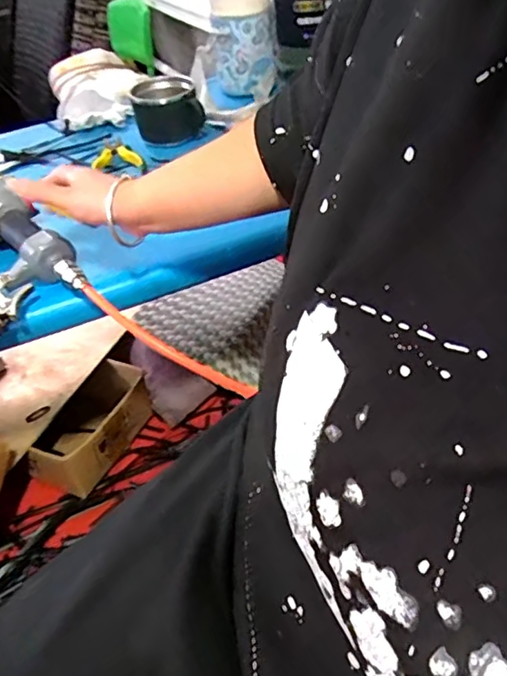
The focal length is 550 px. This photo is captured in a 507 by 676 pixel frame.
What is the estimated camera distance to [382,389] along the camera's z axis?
0.200 m

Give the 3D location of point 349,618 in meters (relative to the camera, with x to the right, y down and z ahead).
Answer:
(0.037, 0.107, 0.211)

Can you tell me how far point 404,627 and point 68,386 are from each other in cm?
94.4

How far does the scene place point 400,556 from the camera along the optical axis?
0.188 metres

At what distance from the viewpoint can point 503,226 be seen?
0.614 ft

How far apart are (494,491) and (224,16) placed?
3.155 ft

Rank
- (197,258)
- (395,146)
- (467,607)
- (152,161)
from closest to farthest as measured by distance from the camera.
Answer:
1. (467,607)
2. (395,146)
3. (197,258)
4. (152,161)

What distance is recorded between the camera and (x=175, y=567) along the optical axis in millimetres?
344

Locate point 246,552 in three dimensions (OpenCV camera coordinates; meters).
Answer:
(-0.004, 0.125, 0.321)

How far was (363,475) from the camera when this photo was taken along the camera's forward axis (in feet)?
0.651

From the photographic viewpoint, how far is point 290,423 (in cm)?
22.8

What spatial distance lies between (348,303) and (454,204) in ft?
0.170

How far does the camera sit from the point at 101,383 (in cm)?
107.0

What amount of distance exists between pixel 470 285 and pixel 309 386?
2.81 inches

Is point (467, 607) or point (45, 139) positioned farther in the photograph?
point (45, 139)

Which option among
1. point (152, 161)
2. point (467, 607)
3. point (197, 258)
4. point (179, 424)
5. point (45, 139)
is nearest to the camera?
point (467, 607)

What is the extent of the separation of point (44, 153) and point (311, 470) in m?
0.896

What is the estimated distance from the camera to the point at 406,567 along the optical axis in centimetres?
18.6

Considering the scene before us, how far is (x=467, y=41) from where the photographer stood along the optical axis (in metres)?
0.183

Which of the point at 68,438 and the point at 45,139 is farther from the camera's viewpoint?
the point at 68,438

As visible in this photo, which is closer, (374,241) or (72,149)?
(374,241)

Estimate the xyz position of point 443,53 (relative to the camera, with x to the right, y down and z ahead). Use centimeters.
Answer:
(6.6, -9.8, 18.8)
